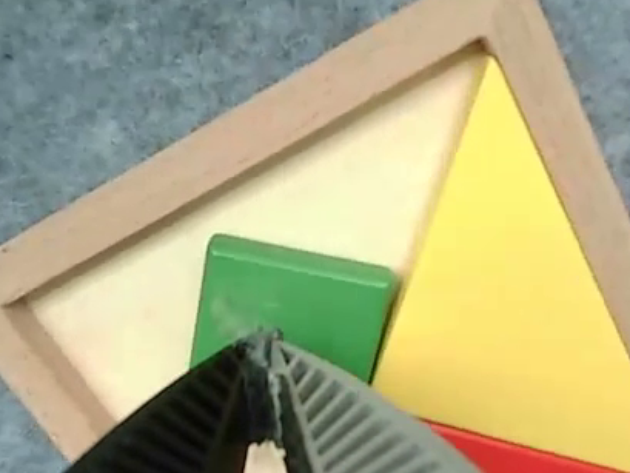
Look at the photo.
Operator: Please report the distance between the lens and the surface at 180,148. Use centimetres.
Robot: 12.4cm
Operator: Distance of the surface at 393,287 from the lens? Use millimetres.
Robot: 133mm
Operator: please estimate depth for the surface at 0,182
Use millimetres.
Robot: 136mm
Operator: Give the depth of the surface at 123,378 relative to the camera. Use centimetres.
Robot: 14.6cm
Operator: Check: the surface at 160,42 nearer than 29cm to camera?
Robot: yes
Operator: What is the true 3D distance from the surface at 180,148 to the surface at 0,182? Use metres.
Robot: 0.040m
